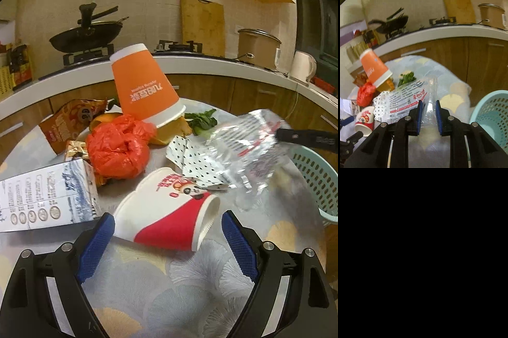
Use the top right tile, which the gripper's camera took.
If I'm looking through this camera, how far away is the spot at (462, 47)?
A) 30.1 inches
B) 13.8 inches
B
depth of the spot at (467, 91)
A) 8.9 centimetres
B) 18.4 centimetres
B
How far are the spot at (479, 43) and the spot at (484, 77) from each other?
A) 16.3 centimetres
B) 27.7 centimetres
B
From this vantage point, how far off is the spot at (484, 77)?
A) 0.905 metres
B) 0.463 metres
B
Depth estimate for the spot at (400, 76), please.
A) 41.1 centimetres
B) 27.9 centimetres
B
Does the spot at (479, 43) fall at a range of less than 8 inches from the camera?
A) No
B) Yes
A
